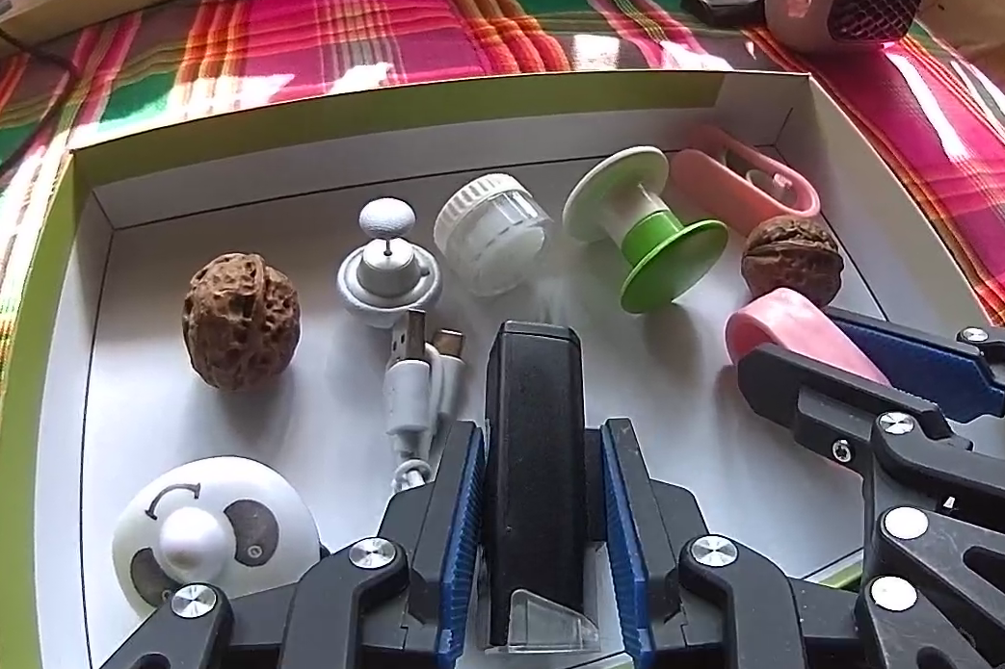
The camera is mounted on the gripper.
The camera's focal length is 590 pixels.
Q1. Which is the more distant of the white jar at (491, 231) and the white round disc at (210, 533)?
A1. The white jar.

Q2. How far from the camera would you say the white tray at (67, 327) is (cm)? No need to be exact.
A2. Maybe 12 cm.

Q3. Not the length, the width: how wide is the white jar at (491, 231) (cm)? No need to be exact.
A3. My estimate is 3 cm.

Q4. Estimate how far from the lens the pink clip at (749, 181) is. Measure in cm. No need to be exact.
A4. 18 cm or so.

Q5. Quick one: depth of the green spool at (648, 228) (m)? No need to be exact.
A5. That's 0.14 m.

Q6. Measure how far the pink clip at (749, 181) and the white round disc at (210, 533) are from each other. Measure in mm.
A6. About 172 mm, straight-line.

